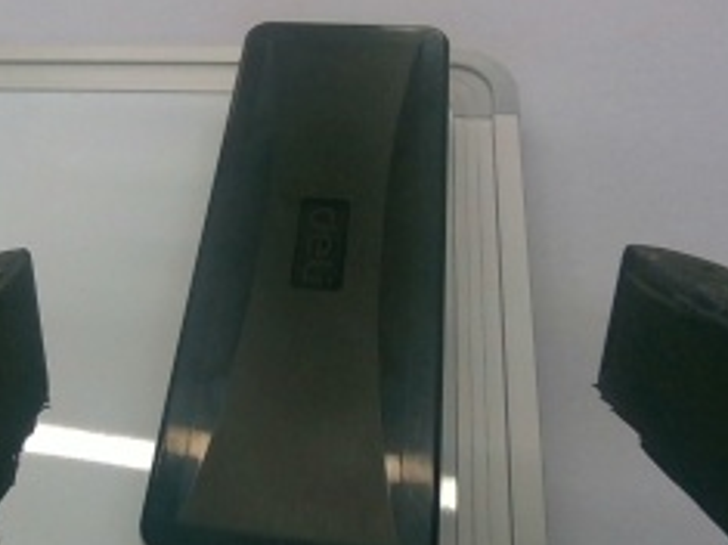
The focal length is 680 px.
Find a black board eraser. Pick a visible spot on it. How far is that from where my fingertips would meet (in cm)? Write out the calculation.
Where the fingertips would meet: pixel (327, 326), depth ≈ 11.2 cm
Black board eraser: pixel (295, 466), depth ≈ 11.7 cm
Ahead = object depth − fingertip depth = 11.7 − 11.2 = 0.5 cm
Right of the fingertips ≈ -0.5 cm
Down from the fingertips ≈ 2.4 cm
Total distance = √(ahead² + right² + down²) = √(0.5² + (-0.5)² + 2.4²) = 2.5 cm
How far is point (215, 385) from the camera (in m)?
0.124
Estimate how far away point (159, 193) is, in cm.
18.6
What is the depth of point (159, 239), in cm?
17.9
